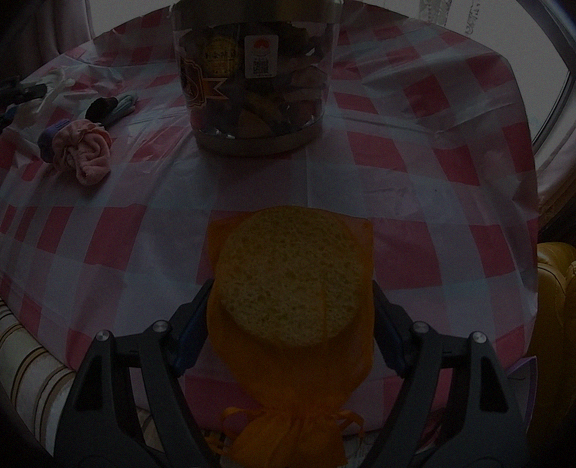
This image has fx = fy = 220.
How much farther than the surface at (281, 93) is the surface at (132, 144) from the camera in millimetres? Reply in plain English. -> Just about 53mm.
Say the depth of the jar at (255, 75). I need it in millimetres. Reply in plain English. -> Its depth is about 116mm.
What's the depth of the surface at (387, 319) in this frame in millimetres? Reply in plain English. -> About 77mm.
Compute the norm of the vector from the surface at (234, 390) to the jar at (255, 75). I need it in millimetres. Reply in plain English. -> I get 184mm.
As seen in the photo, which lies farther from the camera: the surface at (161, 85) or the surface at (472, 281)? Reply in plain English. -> The surface at (161, 85), I'd say.
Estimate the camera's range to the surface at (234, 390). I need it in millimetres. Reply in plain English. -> The camera is 90mm from the surface at (234, 390).
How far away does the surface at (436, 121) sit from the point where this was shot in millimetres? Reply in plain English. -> It's about 218mm away.
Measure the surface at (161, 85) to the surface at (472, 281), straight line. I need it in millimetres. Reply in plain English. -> Around 501mm, point to point.
